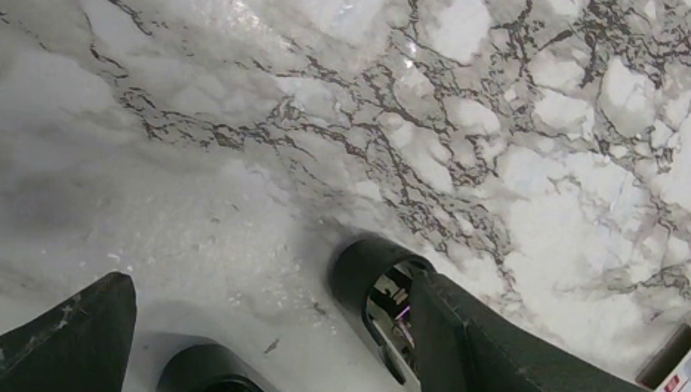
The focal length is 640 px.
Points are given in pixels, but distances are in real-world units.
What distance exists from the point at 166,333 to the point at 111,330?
0.206 feet

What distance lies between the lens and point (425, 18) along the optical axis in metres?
0.193

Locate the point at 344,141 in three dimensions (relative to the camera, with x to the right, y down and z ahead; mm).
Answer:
(-1, -16, 193)

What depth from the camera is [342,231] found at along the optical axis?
205 millimetres

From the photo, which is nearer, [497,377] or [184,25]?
[497,377]

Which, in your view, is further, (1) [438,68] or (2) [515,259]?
(2) [515,259]

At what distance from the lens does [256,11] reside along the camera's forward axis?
6.53 inches

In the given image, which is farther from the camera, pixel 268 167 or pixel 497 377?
pixel 268 167

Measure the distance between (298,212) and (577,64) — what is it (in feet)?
0.379

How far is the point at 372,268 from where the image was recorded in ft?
0.632

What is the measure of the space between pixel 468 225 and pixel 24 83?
0.498 ft

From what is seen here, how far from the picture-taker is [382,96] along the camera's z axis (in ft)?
0.639

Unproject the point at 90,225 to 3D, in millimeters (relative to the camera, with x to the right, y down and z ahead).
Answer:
(-66, 8, 163)

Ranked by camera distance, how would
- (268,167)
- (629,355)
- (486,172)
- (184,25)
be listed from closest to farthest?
(184,25) → (268,167) → (486,172) → (629,355)

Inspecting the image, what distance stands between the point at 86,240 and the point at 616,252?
0.723 ft

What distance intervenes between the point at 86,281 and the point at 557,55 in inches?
6.65

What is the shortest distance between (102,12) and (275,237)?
8.0 centimetres

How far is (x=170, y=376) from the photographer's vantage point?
6.85 inches

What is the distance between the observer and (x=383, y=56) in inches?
7.48

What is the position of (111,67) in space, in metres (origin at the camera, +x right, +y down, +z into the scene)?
(-0.057, -0.031, 0.152)

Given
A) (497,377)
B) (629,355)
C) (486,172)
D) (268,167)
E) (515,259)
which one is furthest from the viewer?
(629,355)

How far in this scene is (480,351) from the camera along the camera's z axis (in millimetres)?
97

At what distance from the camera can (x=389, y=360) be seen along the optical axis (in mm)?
197
